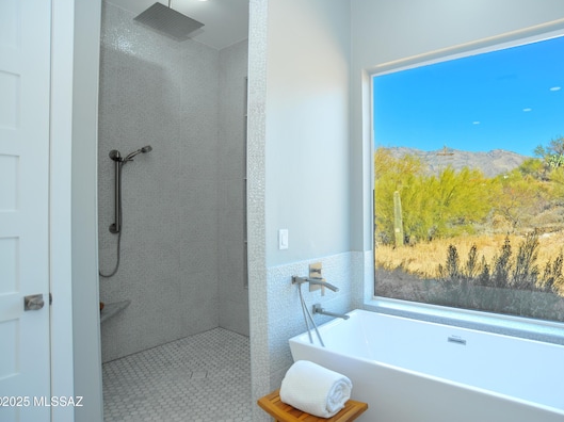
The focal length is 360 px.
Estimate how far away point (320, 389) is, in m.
1.711
